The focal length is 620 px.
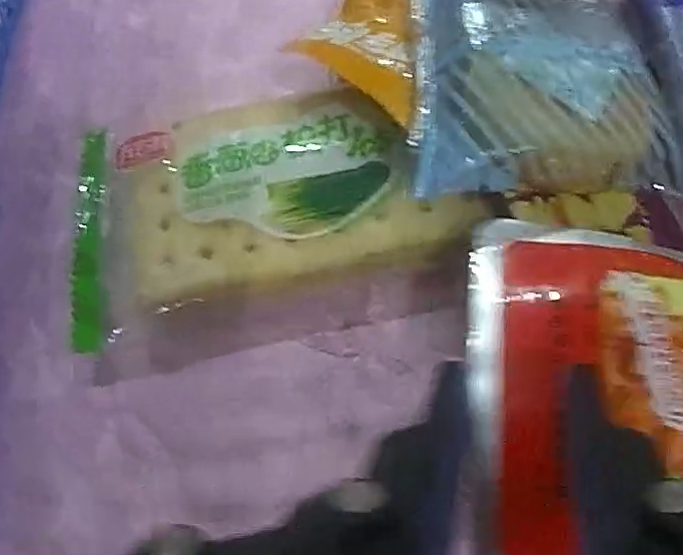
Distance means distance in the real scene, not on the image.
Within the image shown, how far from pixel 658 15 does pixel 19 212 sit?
0.205m

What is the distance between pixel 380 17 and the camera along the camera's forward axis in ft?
0.503

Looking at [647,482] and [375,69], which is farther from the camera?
[375,69]

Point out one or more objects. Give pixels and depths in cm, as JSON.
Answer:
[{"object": "green cracker pack", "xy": [264, 217], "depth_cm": 15.2}]

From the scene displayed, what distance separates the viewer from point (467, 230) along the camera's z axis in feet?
0.487

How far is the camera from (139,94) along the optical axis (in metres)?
0.187

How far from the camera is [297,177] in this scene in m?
0.153

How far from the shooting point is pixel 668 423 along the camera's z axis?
101 millimetres

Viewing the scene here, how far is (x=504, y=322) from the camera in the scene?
0.117m

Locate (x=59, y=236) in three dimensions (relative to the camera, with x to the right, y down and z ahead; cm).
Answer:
(-8.8, -1.0, 17.5)

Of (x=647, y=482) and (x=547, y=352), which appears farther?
(x=547, y=352)

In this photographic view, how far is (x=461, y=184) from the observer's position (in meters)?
0.134

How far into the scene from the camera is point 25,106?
0.633 feet

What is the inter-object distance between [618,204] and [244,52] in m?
0.123

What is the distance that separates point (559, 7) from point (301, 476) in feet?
0.435

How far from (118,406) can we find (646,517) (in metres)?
0.131

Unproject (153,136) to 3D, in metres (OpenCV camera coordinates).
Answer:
(-0.053, -0.037, 0.163)

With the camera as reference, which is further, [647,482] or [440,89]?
[440,89]
